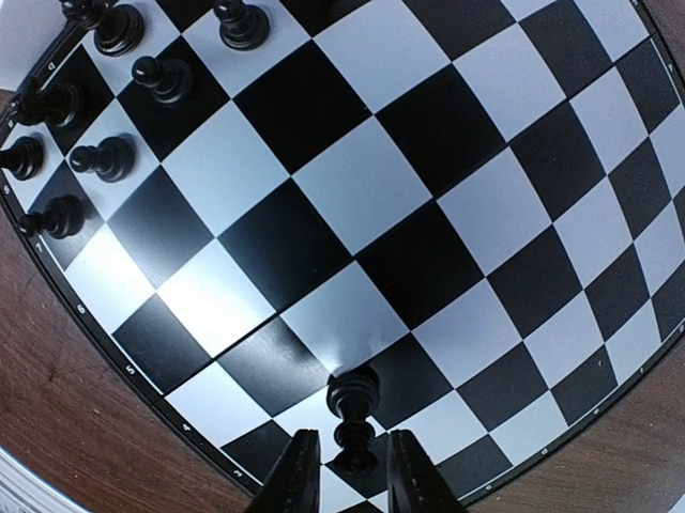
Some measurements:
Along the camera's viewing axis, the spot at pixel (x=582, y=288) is 11.9 centimeters out.
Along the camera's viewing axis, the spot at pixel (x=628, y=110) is 10.4 centimeters out.
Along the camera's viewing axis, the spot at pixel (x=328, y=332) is 12.0 centimeters out.
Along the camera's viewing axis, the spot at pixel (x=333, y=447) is 13.3 centimeters out.
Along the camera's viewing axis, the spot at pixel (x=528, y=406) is 13.1 centimeters out.
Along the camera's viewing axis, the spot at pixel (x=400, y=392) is 12.7 centimeters out.
